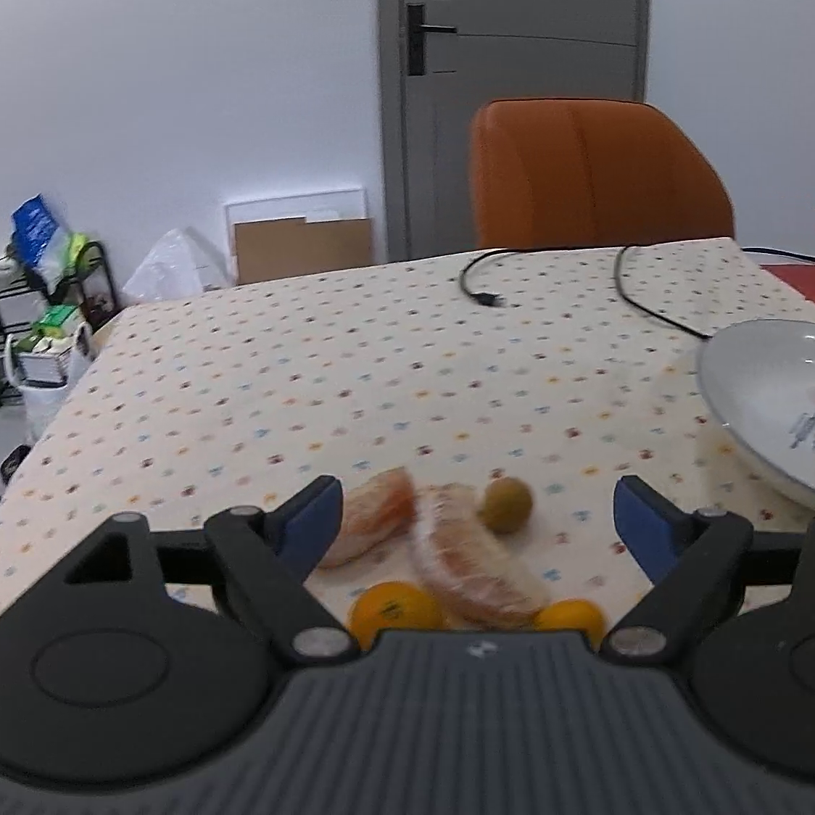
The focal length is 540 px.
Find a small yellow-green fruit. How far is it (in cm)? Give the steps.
Pixel: (505, 504)
Edge pixels: (482, 498), (531, 514)
Apparent span = √((531 − 482)² + (514 − 498)²) = 52 px
Actual span ≈ 2.5 cm
Distance from the camera = focal length × actual span ÷ apparent span = 540 × 2.5 ÷ 52 = 26.0 cm
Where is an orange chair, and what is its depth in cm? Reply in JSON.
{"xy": [596, 178], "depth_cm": 74.6}
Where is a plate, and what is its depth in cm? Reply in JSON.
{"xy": [741, 381], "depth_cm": 33.9}
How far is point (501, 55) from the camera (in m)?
1.504
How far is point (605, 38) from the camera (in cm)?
152.6
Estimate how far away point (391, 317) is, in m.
0.450
